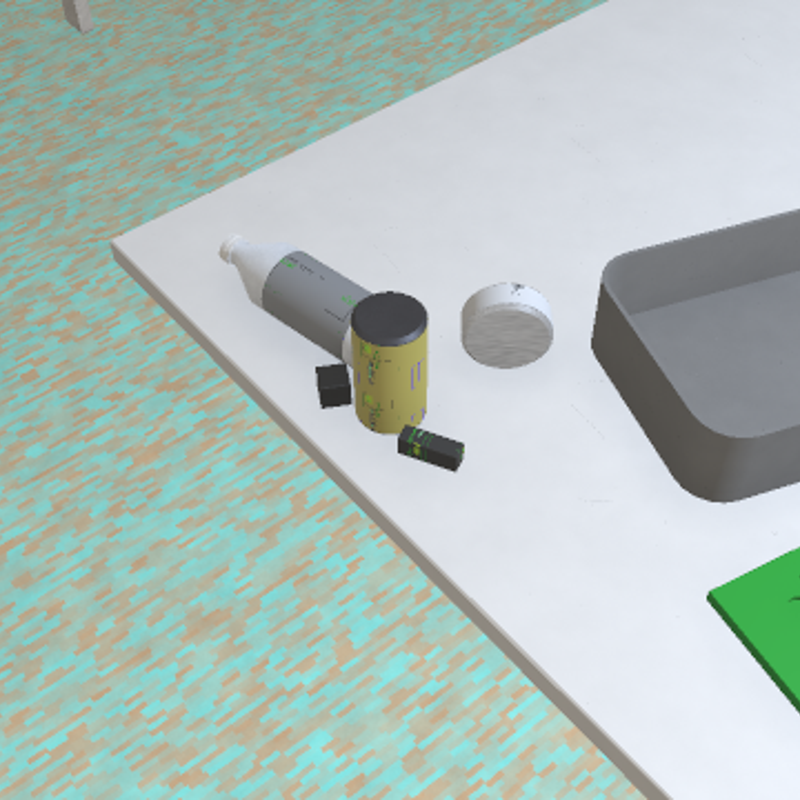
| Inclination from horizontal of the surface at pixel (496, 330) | 90° |
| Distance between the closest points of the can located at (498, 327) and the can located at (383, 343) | 5.1 cm |
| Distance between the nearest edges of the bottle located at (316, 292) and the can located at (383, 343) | 1.2 cm |
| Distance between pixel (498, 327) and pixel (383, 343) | 14.4 cm |
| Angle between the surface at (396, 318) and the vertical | 90° |
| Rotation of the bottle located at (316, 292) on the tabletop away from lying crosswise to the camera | 41° |
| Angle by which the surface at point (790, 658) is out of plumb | 90° |
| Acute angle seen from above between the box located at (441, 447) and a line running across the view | 24° |
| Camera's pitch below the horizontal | 48° |
